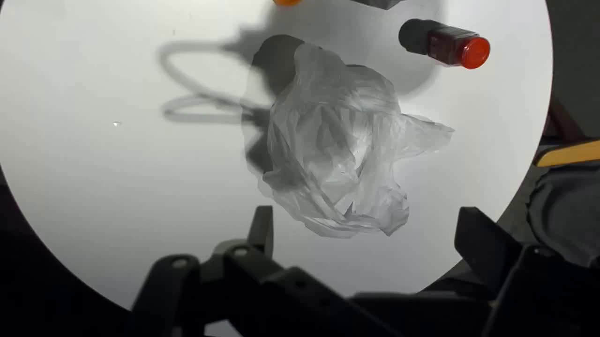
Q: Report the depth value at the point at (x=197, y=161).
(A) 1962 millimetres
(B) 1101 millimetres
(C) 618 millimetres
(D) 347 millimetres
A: (C)
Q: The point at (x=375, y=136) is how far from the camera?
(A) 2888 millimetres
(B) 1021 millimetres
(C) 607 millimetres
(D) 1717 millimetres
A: (C)
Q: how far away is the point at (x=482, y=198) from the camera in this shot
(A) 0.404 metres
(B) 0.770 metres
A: (B)
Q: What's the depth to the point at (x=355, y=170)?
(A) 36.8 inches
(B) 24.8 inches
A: (B)
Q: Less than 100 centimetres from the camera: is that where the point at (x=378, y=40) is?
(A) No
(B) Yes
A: (B)
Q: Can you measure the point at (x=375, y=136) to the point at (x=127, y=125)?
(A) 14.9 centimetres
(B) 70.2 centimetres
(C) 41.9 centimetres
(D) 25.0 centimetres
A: (C)
